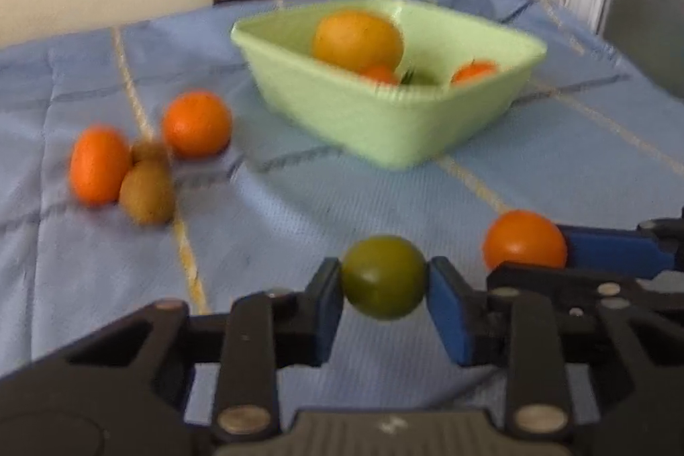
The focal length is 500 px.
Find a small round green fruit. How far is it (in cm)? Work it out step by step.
Location: (384, 277)
Edge pixels: (383, 235), (383, 320)
Apparent size = 320 − 235 = 85 px
Actual size ≈ 2.6 cm
Distance = focal length × actual size / apparent size = 500 × 2.6 / 85 = 15.3 cm
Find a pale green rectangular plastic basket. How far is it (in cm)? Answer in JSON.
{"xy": [380, 122], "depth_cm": 26.2}
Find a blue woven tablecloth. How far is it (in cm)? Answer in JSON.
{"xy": [11, 297], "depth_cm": 16.3}
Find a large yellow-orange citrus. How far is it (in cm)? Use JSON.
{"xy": [358, 41], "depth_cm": 32.7}
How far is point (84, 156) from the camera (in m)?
0.211
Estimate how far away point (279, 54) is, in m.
0.278
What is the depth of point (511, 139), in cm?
32.9
